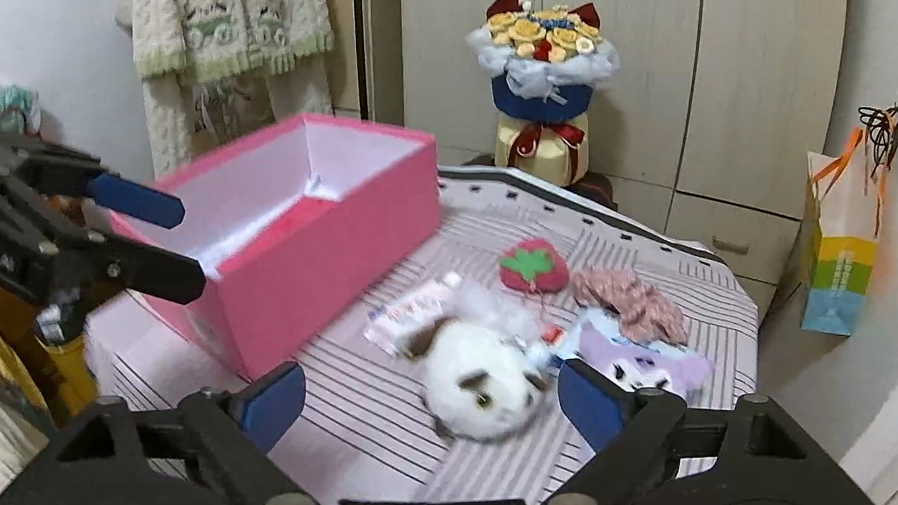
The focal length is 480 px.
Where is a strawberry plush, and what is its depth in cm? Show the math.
Position in the image: (532, 264)
Opposite edges: (499, 266), (567, 266)
Span in the image = 567 - 499 = 68 px
Real span ≈ 6.6 cm
Depth = focal length × real span / span in the image = 480 × 6.6 / 68 = 46.6 cm
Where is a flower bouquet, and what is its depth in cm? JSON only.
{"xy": [542, 72], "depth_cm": 76.8}
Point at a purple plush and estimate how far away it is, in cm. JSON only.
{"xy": [641, 360], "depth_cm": 31.9}
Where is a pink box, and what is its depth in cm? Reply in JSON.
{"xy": [327, 251], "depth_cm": 39.7}
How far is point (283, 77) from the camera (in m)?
1.31
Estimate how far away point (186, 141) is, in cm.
112.0
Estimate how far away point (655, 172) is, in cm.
103.4
